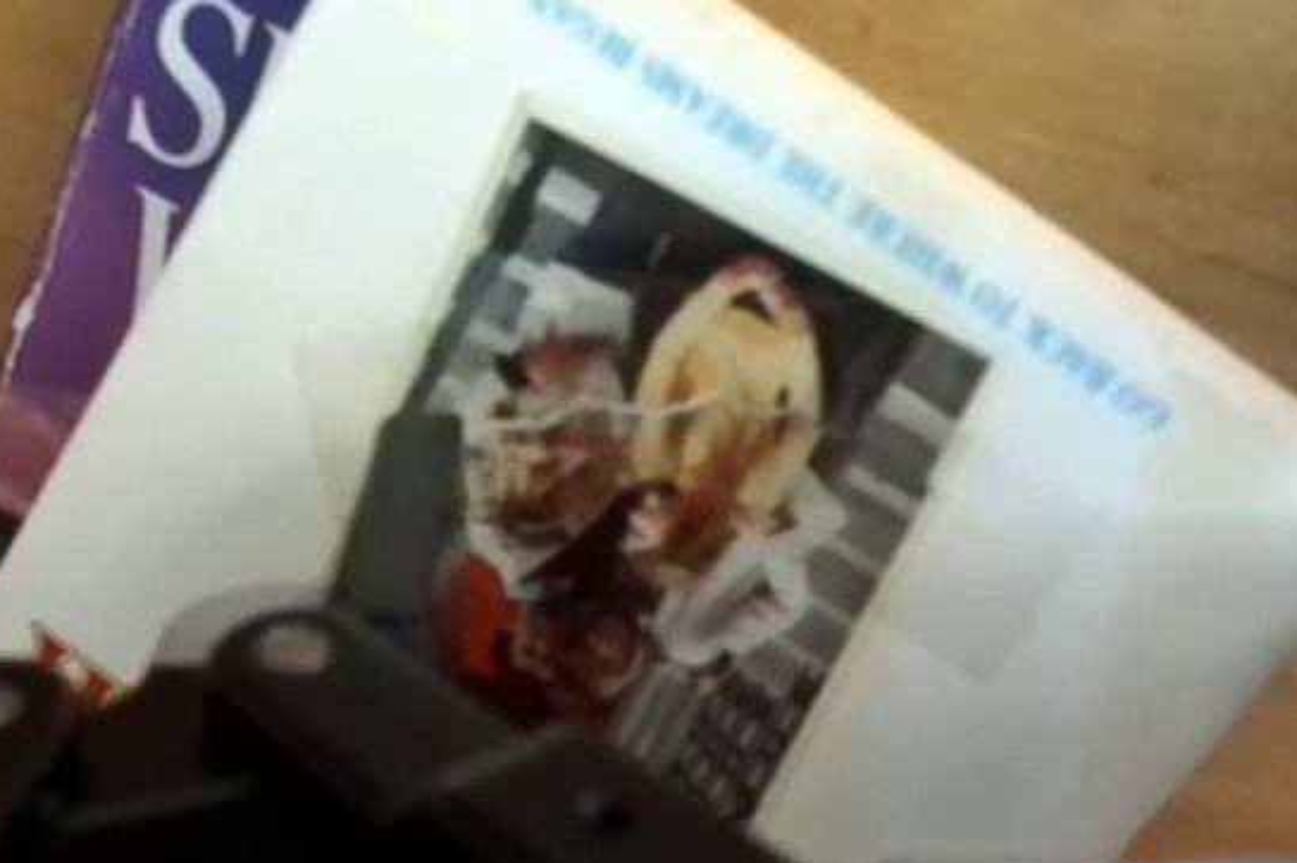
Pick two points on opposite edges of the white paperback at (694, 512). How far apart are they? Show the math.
Physical size ≈ 10.5 cm
Opposite edges: (191, 225), (1173, 785)
Size in pixels = sqrt((1173 - 191)^2 + (785 - 225)^2) = 1130 px
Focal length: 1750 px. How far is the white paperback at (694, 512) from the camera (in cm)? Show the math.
Depth = focal length * physical size / size in pixels = 1750 * 10.5 / 1130 = 16.3 cm
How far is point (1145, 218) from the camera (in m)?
0.19
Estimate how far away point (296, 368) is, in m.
0.17
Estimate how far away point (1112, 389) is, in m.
0.15
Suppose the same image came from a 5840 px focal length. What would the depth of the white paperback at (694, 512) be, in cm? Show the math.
Depth = focal length * physical size / size in pixels = 5840 * 10.5 / 1130 = 54.3 cm
